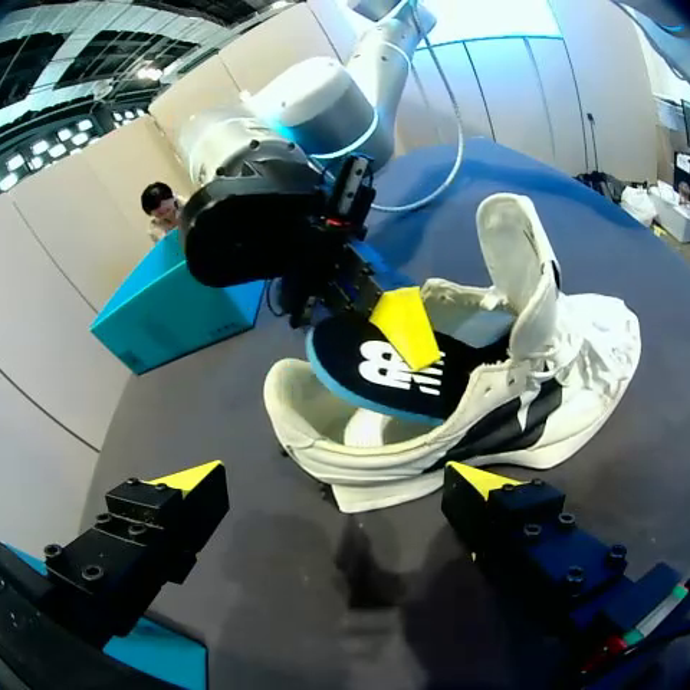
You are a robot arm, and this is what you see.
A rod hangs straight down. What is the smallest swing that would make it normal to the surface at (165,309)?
Approximately 88 deg
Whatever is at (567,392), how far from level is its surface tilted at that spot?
Approximately 55 deg
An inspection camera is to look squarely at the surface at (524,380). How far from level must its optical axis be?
Approximately 7 deg
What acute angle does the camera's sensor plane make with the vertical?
Approximately 42 deg
